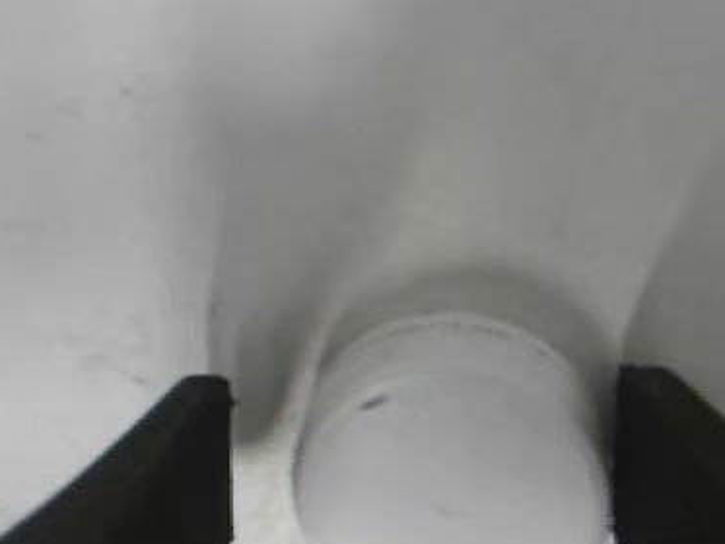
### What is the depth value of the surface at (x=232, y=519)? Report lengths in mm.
Its depth is about 124mm.

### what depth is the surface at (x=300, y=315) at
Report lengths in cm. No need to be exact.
About 12cm.

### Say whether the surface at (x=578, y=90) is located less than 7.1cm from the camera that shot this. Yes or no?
no

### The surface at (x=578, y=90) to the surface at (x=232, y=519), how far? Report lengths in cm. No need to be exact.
Somewhere around 7cm.

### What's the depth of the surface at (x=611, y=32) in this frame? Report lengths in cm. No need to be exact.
Around 10cm.

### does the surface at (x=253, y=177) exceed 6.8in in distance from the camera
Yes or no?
no

